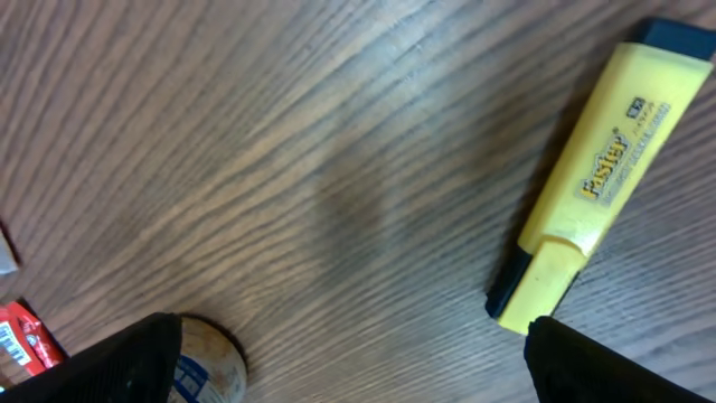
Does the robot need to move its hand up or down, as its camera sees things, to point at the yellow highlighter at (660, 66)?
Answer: Up.
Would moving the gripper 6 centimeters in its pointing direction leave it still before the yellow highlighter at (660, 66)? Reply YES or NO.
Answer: NO.
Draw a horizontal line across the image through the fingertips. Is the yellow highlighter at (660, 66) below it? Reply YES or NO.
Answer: NO.
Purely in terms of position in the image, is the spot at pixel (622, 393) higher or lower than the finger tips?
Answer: Lower.
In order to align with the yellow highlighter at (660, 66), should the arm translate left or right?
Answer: Right.
